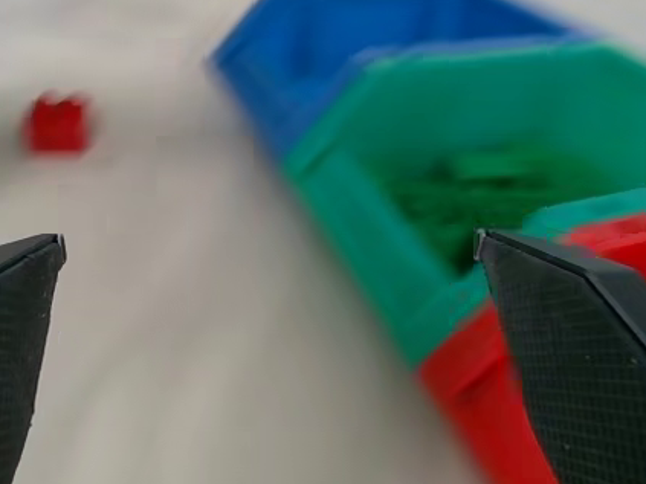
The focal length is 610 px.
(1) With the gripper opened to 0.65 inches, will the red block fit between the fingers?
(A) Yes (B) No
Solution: (B)
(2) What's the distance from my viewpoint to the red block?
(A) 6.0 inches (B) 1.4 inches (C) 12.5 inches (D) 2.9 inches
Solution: (C)
